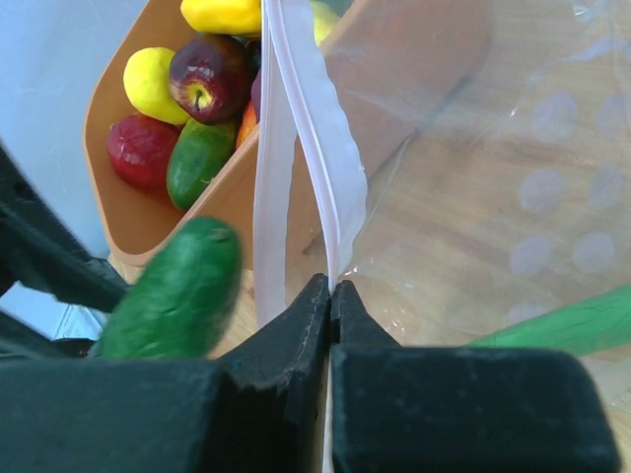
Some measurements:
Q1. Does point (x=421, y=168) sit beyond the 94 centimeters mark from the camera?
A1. no

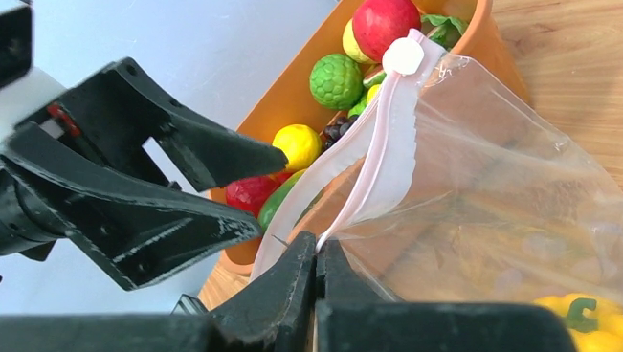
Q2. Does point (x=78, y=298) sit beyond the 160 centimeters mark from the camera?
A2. no

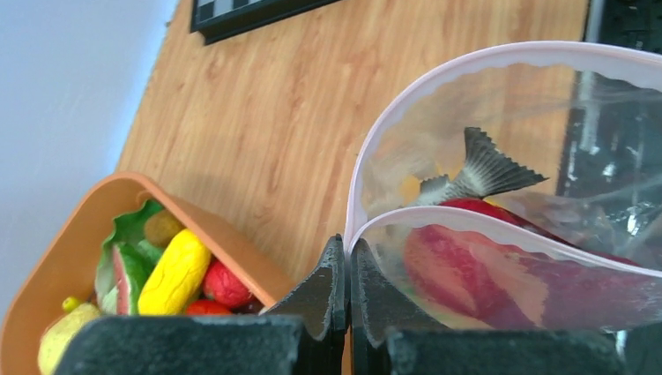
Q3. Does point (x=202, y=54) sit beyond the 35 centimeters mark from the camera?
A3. yes

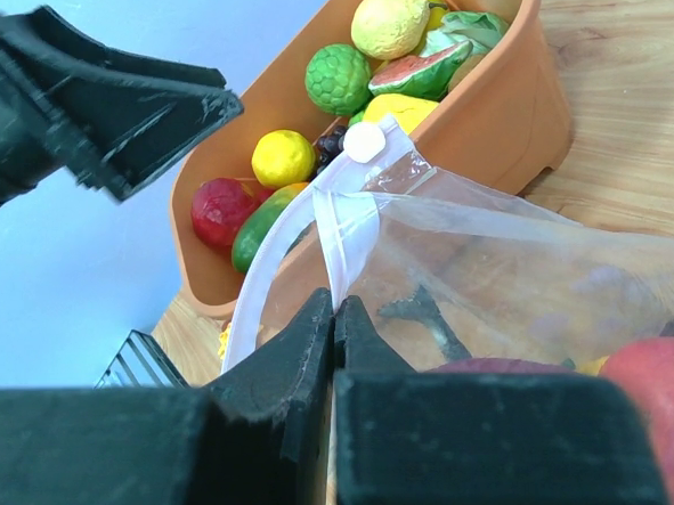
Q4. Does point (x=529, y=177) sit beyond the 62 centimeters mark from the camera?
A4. no

